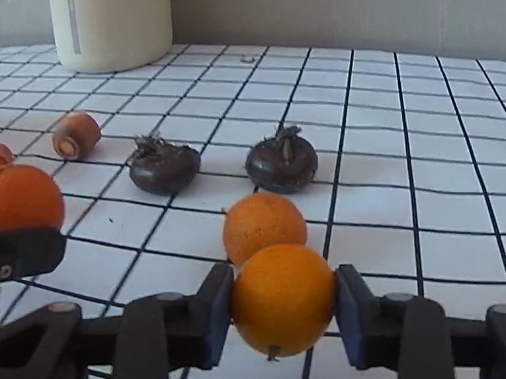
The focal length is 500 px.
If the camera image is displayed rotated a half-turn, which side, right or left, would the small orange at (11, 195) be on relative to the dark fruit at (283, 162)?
right
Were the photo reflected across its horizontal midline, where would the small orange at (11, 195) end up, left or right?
left
